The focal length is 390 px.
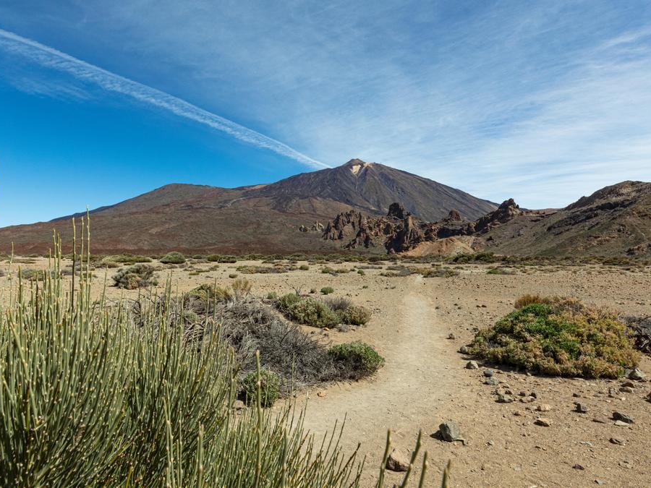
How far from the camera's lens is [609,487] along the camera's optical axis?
381 centimetres

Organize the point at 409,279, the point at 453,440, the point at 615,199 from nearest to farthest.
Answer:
1. the point at 453,440
2. the point at 409,279
3. the point at 615,199

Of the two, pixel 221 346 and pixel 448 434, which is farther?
pixel 448 434

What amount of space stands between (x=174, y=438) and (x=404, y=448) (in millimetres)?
3291

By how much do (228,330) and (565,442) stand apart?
4830 mm

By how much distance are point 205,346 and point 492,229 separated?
88264 mm

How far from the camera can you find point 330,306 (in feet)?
38.6

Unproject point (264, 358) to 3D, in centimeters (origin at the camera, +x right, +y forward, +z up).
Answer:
(-105, 649, -193)

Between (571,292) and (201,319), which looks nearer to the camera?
(201,319)

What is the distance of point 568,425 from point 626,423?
0.67 meters

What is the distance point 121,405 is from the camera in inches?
65.9

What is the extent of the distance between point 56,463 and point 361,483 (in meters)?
3.23

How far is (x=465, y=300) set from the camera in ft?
50.9

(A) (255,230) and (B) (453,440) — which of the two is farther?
(A) (255,230)

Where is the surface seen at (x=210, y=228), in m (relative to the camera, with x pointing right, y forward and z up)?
(-23.11, 75.51, 2.97)

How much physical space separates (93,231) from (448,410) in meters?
78.9

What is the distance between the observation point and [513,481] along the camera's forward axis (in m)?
3.92

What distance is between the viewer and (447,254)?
59.9m

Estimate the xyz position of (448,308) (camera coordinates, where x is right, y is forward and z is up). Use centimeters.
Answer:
(420, 1395, -224)

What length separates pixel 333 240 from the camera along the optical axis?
77.6m

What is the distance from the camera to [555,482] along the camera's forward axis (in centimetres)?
390

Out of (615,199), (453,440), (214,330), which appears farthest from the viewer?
(615,199)

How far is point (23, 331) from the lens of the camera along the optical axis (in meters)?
1.56
